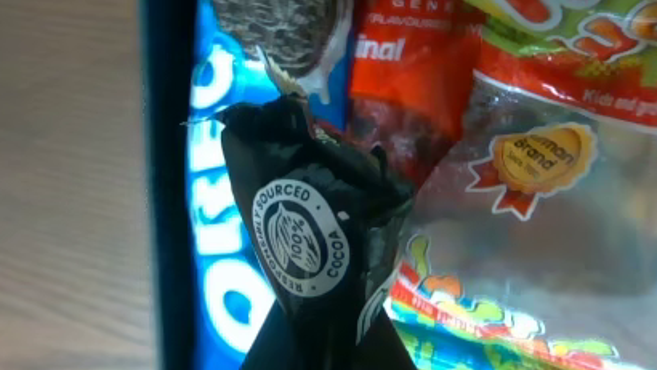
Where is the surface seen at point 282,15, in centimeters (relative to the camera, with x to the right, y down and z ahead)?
(-1.1, -4.0, 12.0)

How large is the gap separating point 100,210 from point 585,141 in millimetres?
211

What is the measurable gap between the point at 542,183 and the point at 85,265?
0.222 metres

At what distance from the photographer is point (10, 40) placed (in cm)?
22.6

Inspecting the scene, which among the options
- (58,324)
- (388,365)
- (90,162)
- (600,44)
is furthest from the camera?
(58,324)

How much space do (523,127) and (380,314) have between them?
7.0 centimetres

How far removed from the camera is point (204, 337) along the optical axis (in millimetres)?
155

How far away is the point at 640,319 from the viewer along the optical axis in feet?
0.362

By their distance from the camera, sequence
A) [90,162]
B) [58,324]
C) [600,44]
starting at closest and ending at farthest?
[600,44]
[90,162]
[58,324]

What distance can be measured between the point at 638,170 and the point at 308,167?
0.266 feet

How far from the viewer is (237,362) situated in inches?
6.00

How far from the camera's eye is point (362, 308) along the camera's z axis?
0.075 meters

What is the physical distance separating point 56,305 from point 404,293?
21.1 centimetres

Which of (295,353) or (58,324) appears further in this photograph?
(58,324)

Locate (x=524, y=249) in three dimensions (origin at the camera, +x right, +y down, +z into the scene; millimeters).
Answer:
(45, 14, 120)

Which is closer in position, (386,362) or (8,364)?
(386,362)

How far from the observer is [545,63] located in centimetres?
12.8

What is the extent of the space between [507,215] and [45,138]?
21.1 cm

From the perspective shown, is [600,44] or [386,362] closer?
[386,362]

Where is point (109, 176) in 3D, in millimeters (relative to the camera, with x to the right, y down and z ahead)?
(-101, -4, 239)

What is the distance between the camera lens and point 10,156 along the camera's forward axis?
248 millimetres

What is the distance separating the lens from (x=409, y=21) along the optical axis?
0.140 meters

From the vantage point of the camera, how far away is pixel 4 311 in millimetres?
283
